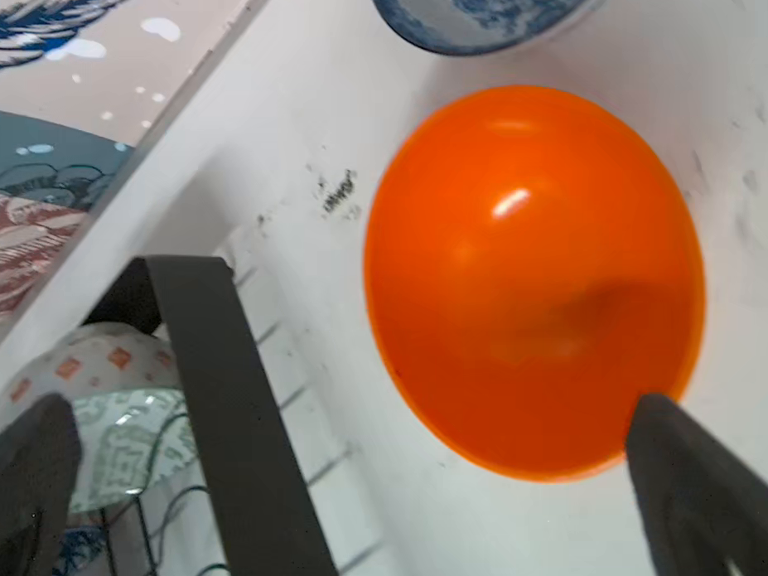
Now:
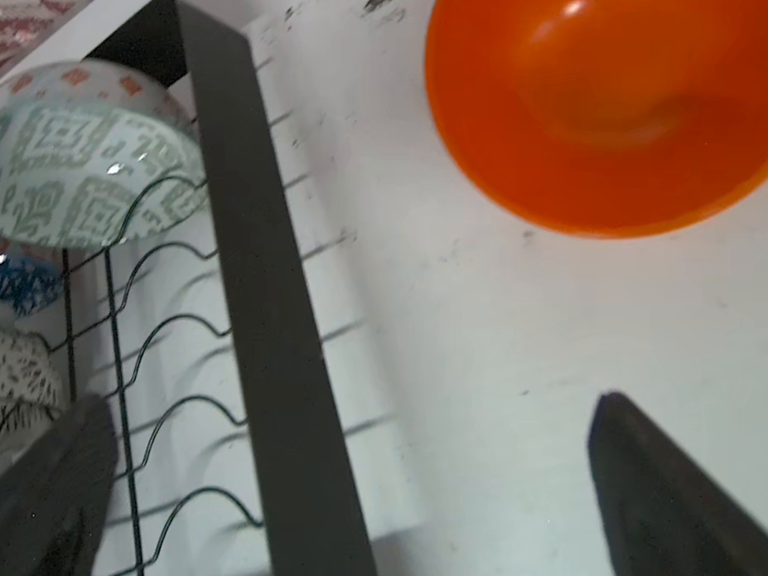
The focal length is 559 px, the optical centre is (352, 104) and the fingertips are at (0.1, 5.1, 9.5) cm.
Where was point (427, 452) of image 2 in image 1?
out of view
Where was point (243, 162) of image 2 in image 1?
[233, 411]
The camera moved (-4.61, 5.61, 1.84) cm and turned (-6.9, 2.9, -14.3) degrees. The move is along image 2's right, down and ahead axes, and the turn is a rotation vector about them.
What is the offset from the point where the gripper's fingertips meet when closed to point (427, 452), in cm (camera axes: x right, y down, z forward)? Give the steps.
Same point in image 1: out of view, so can't triangulate
Depth ≈ 22.0 cm
Right of the camera ≈ 3.0 cm
Down from the camera ≈ 12.8 cm
Offset = (right, down, depth) - fingertips = (3.0, 12.8, 22.0) - (0.1, 5.1, 9.5) = (2.9, 7.7, 12.5) cm
Between the fingers? no
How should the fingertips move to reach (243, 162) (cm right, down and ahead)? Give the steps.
Same point in image 1: (233, 411)
Lens distortion: small, but non-square pixels can throw off triangulation
Depth ≈ 24.5 cm
Right of the camera = (x - centre x) * depth / focal length = (243 - 352) * 24.5 / 559 = -4.8 cm
Down from the camera = (y - centre y) * depth / focal length = (162 - 104) * 24.5 / 559 = 2.5 cm
Offset = (right, down, depth) - fingertips = (-4.8, 2.5, 24.5) - (0.1, 5.1, 9.5) = (-4.9, -2.6, 15.0) cm
Between the fingers? no
